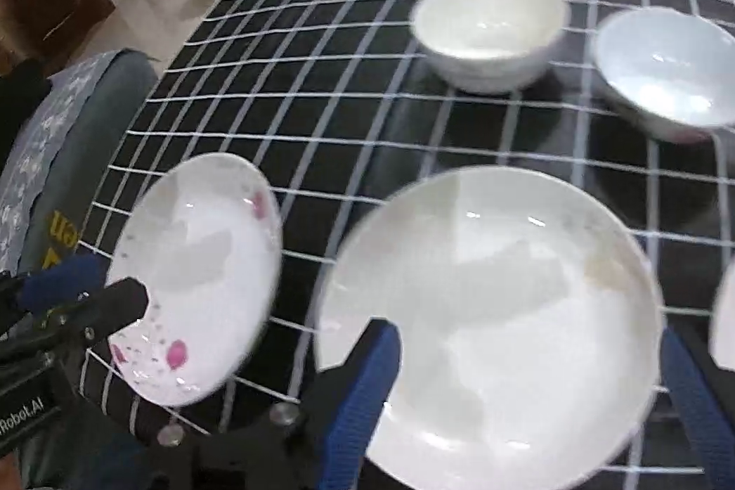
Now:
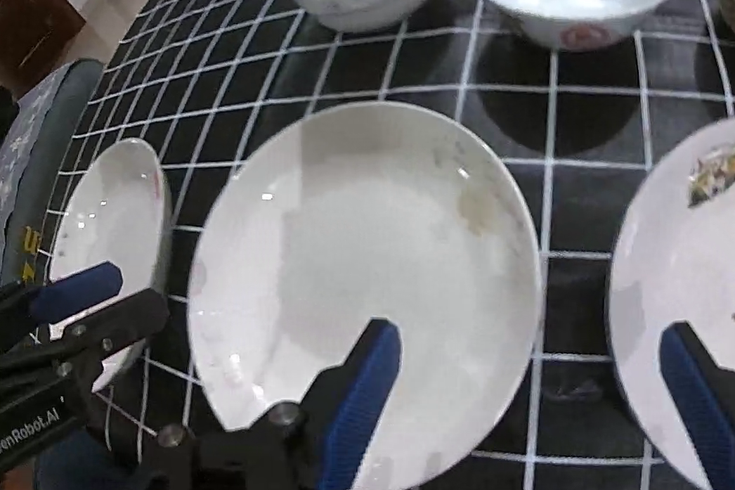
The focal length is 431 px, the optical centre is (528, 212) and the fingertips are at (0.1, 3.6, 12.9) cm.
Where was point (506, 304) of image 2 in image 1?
[627, 349]
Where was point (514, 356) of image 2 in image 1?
[633, 390]
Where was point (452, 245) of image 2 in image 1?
[578, 297]
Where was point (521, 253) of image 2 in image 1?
[643, 309]
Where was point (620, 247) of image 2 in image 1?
[716, 310]
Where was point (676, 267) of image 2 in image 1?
out of view
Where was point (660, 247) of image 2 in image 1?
out of view
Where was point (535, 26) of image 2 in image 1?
[656, 124]
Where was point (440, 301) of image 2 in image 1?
[566, 343]
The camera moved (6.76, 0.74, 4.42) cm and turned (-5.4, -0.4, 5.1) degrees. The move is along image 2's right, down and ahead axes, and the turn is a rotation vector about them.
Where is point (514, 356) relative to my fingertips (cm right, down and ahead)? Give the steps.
In image 1: (633, 390)
Lens distortion: too large to triangulate
Depth by eye: about 15.4 cm
Right of the camera: about -0.6 cm
Down from the camera: about 5.3 cm
Offset = (right, down, depth) - fingertips = (-0.6, 5.3, 15.4) - (0.1, 3.6, 12.9) = (-0.7, 1.7, 2.5) cm
Between the fingers? no
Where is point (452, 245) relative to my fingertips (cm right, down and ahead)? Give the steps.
In image 1: (578, 297)
Lens distortion: small
With the camera's turn undone = (578, 297) rotated by (5.4, 0.4, -5.1) degrees = (586, 251)
Parallax in x = 586 - 452 = 134 px
Pixels from centre = 586 - 528 = 58 px
Depth = (focal length * move right - pixels from centre * move ahead) / parallax = (431 * 6.76 - 58 * 4.42) / 134 = (2913.56 - 256.36) / 134 = 2657.2 / 134 = 19.8 cm
Right of the camera = (x - centre x) * depth / focal length = (452 - 528) * 19.8 / 431 = -3.5 cm
Down from the camera = (y - centre y) * depth / focal length = (245 - 212) * 19.8 / 431 = 1.5 cm
Offset = (right, down, depth) - fingertips = (-3.5, 1.5, 19.8) - (0.1, 3.6, 12.9) = (-3.6, -2.1, 6.9) cm
Between the fingers? no
